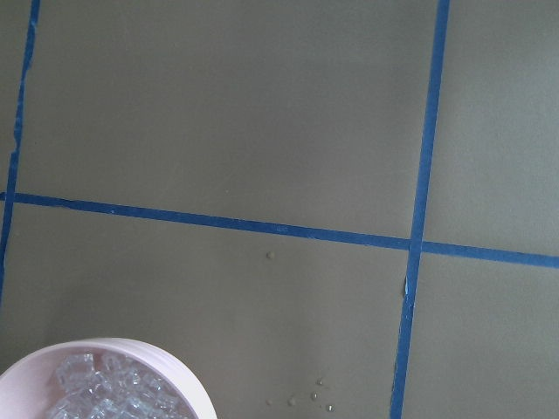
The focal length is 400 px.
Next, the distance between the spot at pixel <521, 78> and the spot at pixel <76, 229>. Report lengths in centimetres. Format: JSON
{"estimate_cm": 44}
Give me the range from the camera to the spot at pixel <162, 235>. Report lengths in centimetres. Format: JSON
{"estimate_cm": 39}
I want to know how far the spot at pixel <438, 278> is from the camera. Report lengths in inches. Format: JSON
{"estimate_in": 14}
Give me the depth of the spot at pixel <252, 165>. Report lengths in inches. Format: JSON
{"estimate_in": 15}
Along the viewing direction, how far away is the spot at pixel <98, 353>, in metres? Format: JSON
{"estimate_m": 0.36}
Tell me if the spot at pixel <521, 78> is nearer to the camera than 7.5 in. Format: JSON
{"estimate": false}
